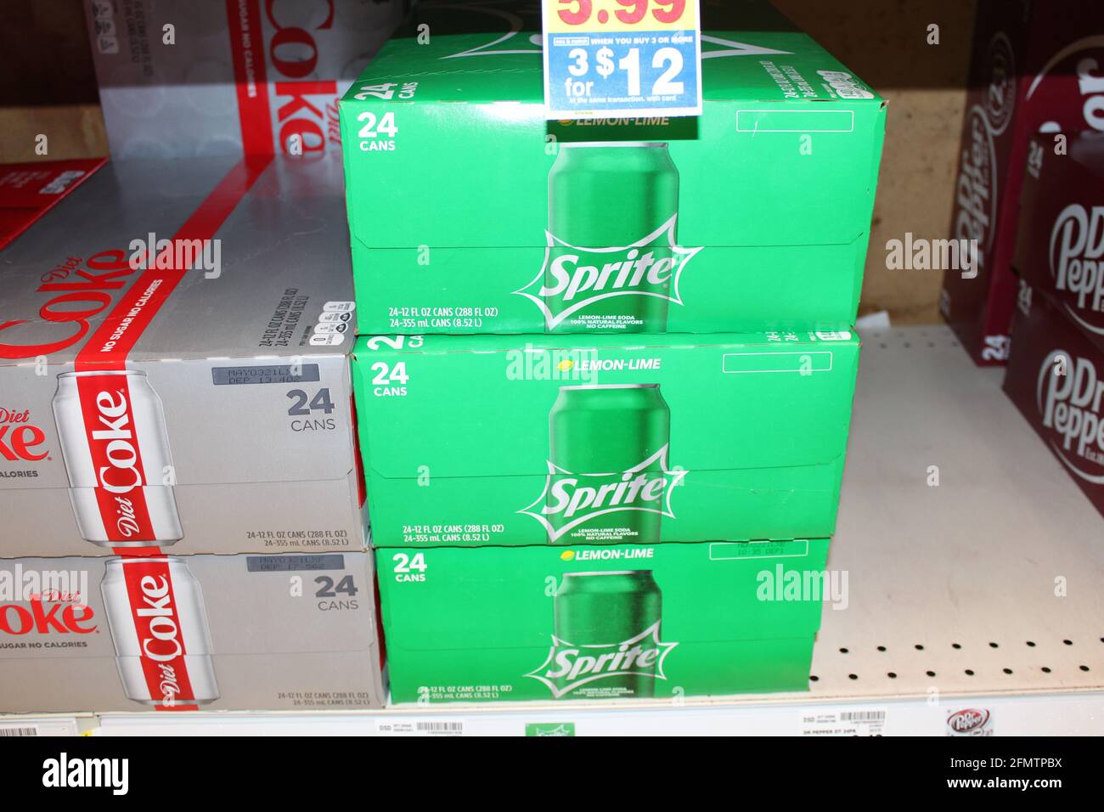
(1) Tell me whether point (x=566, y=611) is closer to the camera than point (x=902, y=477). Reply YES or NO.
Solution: YES.
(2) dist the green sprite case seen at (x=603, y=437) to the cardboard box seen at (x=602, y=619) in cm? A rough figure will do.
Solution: 12 centimeters.
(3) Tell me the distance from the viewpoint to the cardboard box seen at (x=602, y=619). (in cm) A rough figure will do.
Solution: 97 centimeters.
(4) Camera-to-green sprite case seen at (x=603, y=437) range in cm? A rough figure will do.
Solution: 91 centimeters.
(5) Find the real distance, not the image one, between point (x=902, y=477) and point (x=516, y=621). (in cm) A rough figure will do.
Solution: 35 centimeters.
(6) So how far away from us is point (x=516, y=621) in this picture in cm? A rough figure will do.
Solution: 97 centimeters.
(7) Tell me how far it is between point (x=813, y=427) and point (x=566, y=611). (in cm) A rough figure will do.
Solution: 18 centimeters.
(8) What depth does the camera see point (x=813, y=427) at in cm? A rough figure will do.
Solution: 92 centimeters.
